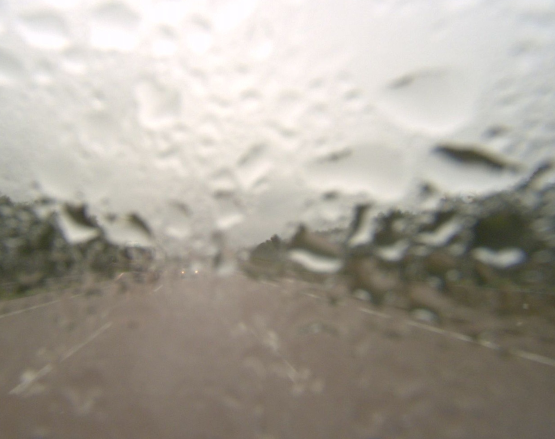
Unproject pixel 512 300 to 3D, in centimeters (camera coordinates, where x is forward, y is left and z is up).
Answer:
(879, -434, -162)

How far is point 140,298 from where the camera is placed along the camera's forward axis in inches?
697

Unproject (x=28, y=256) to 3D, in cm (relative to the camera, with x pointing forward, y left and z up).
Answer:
(5047, 3463, -484)

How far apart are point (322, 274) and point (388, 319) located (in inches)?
381

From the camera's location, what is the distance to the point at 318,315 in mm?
11976

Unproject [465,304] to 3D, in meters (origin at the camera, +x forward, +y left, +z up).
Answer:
(10.10, -4.05, -1.97)

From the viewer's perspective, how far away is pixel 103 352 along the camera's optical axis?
7.02 meters

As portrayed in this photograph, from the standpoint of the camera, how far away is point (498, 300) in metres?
9.24

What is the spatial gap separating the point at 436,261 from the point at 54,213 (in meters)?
72.1

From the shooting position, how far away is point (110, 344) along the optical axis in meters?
7.74

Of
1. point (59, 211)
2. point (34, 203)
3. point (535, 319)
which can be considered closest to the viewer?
point (535, 319)

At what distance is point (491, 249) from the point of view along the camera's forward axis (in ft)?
232

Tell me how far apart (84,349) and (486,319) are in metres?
8.26

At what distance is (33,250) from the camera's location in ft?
168

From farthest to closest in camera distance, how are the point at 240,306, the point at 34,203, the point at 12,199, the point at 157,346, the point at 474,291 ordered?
the point at 34,203 > the point at 12,199 > the point at 240,306 > the point at 474,291 > the point at 157,346

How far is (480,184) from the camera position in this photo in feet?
267

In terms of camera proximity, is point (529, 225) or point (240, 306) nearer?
point (240, 306)

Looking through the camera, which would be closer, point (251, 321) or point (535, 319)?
point (535, 319)

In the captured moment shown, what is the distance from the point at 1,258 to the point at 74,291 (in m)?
30.5

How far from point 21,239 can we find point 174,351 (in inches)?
2220

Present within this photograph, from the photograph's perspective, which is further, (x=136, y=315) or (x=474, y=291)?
(x=136, y=315)

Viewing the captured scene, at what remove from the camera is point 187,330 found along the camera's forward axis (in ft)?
30.5

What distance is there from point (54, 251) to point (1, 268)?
54.9 feet
